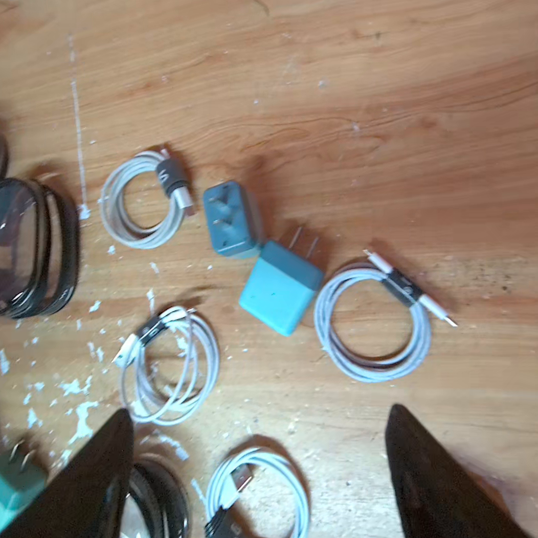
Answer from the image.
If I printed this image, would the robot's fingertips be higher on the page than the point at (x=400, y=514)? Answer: yes
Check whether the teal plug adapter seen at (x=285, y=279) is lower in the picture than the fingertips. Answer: no
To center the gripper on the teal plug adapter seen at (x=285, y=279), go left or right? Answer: right
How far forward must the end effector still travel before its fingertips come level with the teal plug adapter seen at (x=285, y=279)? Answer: 0.118 m
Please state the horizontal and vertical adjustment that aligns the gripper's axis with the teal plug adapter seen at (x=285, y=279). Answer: right 0.013 m and down 0.034 m
